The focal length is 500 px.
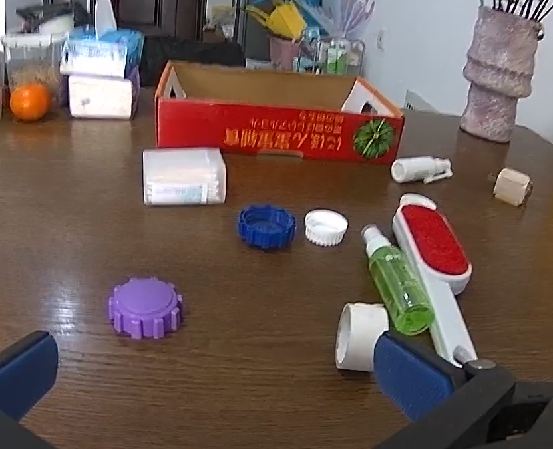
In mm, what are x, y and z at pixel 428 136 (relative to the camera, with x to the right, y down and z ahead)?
(268, -152, 833)

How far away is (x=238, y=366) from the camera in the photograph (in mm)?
324

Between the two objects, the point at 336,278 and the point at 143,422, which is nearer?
the point at 143,422

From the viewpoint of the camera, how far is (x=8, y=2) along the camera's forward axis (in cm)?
247.5

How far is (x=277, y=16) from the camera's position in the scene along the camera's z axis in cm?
280.8

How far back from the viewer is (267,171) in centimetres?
60.4

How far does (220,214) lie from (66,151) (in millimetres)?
241

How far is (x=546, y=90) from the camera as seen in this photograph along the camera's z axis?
1.035 metres

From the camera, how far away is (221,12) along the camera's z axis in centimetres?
441.9

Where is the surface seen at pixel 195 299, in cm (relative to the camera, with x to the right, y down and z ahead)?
(-6.1, 5.8, 37.8)

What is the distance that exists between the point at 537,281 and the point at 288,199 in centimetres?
28.4

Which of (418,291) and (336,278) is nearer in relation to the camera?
(418,291)

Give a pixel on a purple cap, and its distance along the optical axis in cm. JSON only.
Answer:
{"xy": [145, 308], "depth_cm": 33.5}

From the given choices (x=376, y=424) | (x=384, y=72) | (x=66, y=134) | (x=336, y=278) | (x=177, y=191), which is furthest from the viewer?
(x=384, y=72)

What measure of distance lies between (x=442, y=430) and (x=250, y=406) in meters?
0.238

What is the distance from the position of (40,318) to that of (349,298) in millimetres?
244

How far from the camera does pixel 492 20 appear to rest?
77.4 cm

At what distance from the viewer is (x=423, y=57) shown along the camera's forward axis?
67.90 inches
